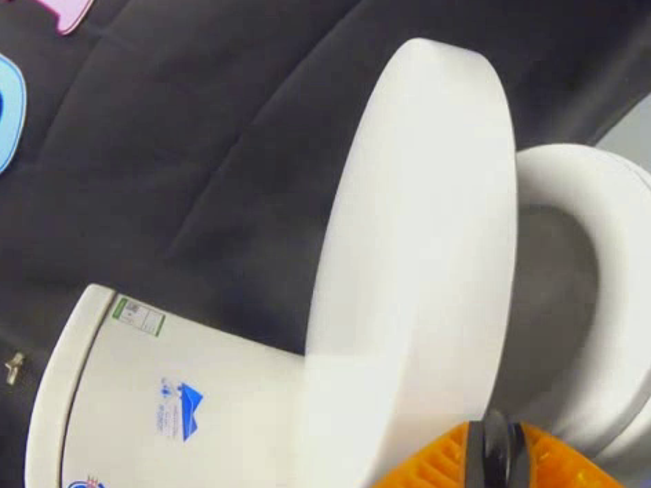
Input: Let me know how far beyond the spot at pixel x=173, y=339 the spot at pixel x=498, y=22 sits along the viewing direction. Measure in inches.
Output: 5.5
Input: depth of the toilet at x=182, y=419
Measure in inches.
Output: 18.8
Input: camera to the spot at pixel x=142, y=93 distance pls
Measure in inches.
Output: 29.4
Input: the spot at pixel x=248, y=283 vs the spot at pixel x=422, y=10, which is further away
Output: spot at pixel x=248, y=283
Input: what is distance of the spot at pixel x=524, y=116 to the camera
Measure in inches.
Output: 33.2
